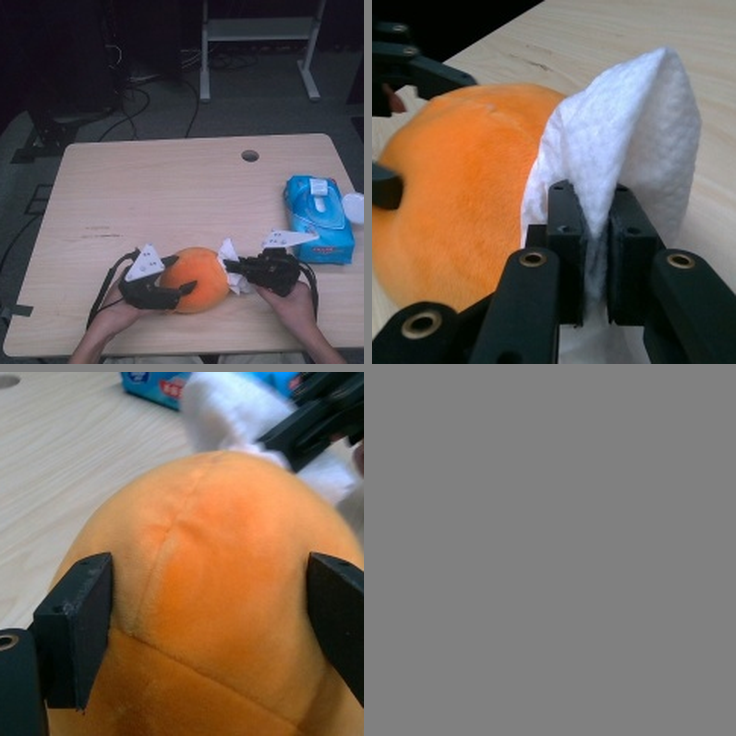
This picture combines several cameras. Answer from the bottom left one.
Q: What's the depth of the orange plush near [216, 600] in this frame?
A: It's about 8.5 cm away.
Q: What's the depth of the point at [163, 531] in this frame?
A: It's about 9.2 cm away.
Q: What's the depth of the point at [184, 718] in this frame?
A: It's about 8.0 cm away.
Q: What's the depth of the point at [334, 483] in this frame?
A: It's about 15.4 cm away.
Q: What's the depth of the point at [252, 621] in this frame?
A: It's about 8.4 cm away.
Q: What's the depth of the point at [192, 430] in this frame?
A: It's about 15.4 cm away.
